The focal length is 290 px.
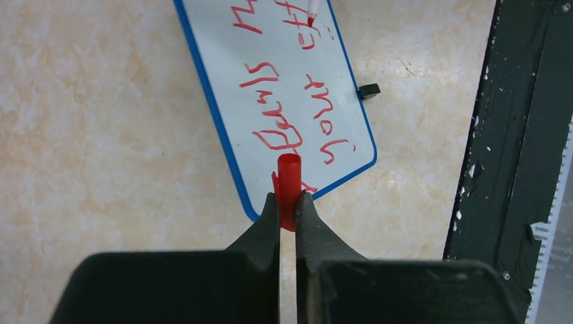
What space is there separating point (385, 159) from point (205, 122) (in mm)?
245

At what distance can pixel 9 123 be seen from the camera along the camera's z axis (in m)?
0.40

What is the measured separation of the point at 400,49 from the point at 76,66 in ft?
1.44

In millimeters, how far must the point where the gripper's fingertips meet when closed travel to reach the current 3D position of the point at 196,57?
132

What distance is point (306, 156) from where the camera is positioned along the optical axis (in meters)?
0.27

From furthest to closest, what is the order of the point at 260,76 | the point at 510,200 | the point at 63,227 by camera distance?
the point at 63,227 → the point at 510,200 → the point at 260,76

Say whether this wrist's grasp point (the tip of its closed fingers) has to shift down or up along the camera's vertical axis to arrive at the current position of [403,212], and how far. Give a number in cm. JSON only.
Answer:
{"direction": "down", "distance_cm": 4.9}

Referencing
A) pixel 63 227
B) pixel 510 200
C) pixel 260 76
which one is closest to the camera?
pixel 260 76

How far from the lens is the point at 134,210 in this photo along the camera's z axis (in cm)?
40.1

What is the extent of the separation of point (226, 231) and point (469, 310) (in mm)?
392

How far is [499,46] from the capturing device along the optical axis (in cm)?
37.5

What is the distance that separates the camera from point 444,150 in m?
0.39

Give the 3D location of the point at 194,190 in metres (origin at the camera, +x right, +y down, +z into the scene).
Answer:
(-0.132, 0.039, 0.397)

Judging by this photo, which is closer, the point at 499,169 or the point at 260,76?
the point at 260,76

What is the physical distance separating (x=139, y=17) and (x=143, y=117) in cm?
13.3

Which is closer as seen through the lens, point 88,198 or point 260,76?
point 260,76

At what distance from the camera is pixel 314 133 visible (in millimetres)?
286

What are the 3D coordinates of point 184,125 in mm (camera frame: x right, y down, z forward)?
(-145, -50, 393)

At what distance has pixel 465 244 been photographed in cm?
38.6

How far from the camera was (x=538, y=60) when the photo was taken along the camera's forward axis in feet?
1.22

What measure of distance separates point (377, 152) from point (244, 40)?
20.8cm

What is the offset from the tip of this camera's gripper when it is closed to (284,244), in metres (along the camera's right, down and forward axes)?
(-0.009, 0.092, 0.247)

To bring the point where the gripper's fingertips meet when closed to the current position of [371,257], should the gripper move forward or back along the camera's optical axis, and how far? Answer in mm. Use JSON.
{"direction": "back", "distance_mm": 116}

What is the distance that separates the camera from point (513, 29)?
37.3cm

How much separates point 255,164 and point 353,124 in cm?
15.7

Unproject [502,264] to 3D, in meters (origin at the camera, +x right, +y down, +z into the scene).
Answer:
(0.279, 0.136, 0.382)
